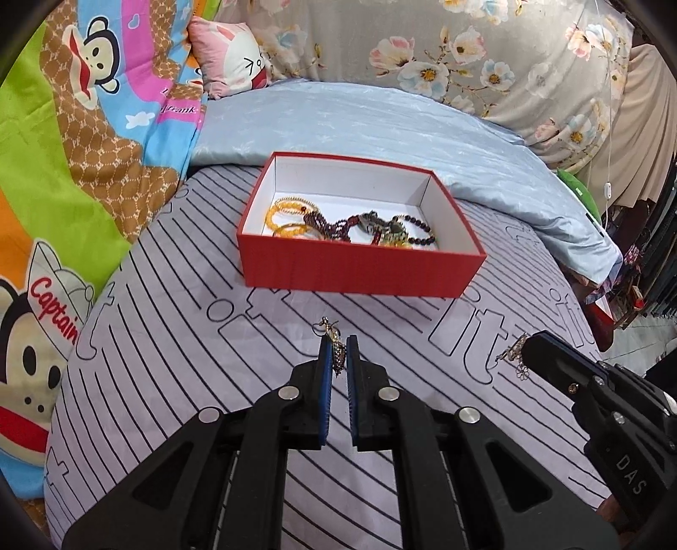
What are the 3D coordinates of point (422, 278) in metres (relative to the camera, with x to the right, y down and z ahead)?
(0.079, 0.004, 0.237)

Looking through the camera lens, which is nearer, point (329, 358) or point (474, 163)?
point (329, 358)

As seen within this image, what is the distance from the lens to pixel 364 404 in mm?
75

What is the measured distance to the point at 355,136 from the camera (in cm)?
47.0

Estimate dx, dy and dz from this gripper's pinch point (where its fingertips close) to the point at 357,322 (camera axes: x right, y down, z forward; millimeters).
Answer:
(17, 8, 101)

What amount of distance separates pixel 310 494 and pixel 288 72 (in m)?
1.269

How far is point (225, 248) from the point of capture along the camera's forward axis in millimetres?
268

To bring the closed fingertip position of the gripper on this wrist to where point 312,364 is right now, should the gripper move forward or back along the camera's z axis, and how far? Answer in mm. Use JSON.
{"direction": "back", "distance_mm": 33}

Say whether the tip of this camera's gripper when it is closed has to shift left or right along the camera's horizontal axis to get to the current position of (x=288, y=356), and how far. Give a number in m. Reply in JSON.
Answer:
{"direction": "left", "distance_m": 0.041}

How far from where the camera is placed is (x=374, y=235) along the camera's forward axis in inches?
12.27

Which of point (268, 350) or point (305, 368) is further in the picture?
point (268, 350)

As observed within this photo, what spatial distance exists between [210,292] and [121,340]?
0.347 ft

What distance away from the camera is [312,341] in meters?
0.213

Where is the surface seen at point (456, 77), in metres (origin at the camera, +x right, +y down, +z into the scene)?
(0.506, -0.852, 0.795)

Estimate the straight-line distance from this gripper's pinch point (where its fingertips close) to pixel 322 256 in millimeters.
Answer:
96

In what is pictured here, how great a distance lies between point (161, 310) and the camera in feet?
0.670

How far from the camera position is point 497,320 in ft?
0.827

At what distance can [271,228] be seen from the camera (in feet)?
0.975

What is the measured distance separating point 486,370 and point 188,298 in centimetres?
29.5

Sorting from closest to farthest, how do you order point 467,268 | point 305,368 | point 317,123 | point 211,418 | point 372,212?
point 211,418 < point 305,368 < point 467,268 < point 372,212 < point 317,123

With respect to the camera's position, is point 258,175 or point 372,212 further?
point 258,175

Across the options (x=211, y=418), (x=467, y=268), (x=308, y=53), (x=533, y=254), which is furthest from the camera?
(x=308, y=53)

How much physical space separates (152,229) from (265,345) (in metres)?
0.228

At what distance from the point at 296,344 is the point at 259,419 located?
5.73 inches

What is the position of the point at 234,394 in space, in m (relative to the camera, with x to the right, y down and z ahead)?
(-0.079, 0.091, 0.172)

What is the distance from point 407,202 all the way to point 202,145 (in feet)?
1.200

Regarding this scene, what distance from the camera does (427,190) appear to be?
357mm
